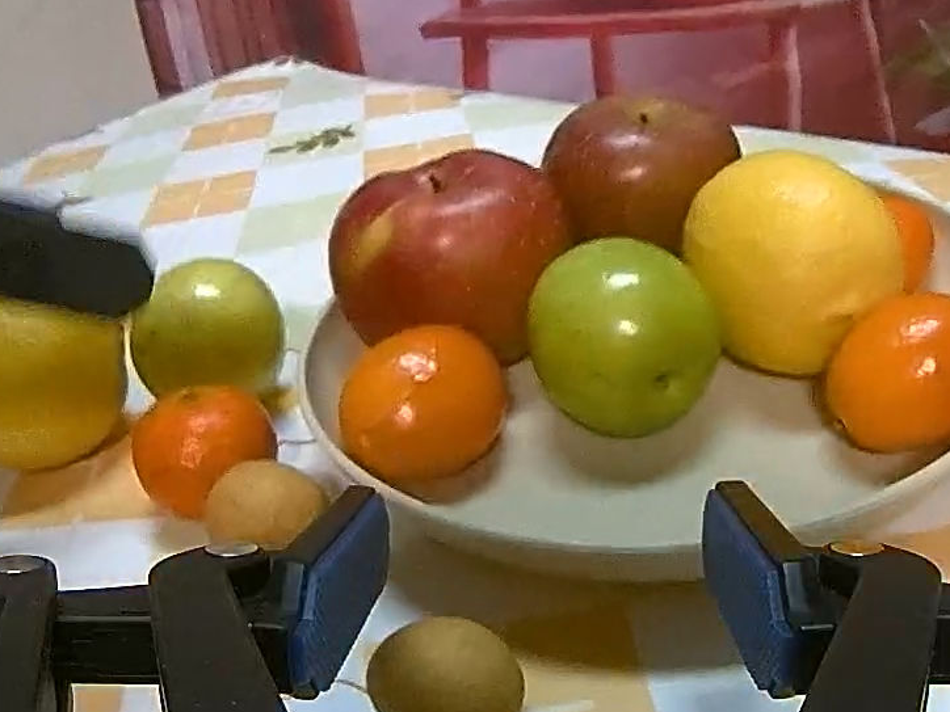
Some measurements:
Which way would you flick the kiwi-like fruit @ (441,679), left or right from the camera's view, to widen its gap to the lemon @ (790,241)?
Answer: Left.
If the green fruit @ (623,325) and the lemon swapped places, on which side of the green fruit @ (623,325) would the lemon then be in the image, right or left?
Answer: Left.
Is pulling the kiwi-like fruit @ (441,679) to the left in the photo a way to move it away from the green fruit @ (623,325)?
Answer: Yes.
